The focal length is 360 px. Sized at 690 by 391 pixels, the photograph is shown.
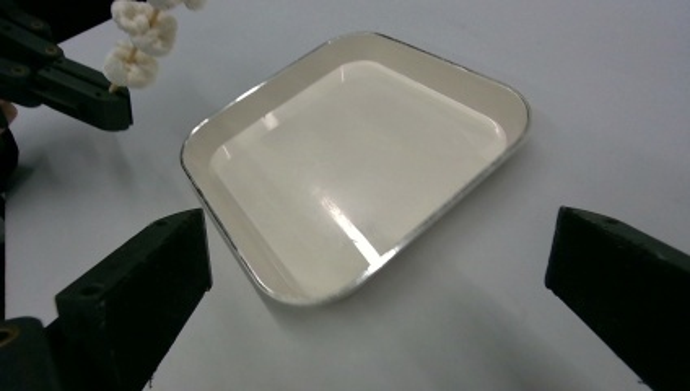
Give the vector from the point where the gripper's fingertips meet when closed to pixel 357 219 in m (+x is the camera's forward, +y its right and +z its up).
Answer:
(0.054, -0.003, -0.005)

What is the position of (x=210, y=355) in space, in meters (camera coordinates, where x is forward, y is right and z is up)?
(0.146, -0.055, -0.067)

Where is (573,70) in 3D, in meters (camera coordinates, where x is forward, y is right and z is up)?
(0.197, 0.129, 0.070)

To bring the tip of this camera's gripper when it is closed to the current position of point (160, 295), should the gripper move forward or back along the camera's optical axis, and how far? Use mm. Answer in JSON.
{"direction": "back", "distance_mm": 43}

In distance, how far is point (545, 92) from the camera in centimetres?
19.3

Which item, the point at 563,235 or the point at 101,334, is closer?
the point at 101,334

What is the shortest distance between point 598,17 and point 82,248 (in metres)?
0.343

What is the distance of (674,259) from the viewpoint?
61 millimetres

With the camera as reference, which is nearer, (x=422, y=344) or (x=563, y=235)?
(x=563, y=235)

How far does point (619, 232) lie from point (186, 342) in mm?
158

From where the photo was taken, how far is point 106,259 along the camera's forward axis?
0.066 metres

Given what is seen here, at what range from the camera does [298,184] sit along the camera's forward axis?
0.189 m

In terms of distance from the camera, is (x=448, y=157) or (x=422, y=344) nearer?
(x=422, y=344)

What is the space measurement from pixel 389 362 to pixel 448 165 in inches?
3.70

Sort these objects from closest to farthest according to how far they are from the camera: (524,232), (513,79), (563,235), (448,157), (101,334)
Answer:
(101,334), (563,235), (524,232), (448,157), (513,79)

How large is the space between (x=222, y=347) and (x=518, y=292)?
120mm

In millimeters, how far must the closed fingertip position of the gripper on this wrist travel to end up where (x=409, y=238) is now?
32

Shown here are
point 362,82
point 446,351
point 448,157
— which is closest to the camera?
point 446,351

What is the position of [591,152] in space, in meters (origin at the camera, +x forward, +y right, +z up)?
(0.163, 0.115, 0.020)

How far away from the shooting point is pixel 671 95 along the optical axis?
0.172 metres

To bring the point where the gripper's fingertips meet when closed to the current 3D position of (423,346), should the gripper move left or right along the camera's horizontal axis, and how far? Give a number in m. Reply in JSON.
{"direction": "right", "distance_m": 0.020}

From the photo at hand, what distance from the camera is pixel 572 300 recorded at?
0.081 metres

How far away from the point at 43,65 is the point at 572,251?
24.1cm

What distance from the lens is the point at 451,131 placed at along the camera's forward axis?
187 millimetres

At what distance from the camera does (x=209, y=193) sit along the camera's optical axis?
19.5 centimetres

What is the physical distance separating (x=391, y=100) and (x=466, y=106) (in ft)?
0.145

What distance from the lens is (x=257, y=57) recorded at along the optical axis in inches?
11.46
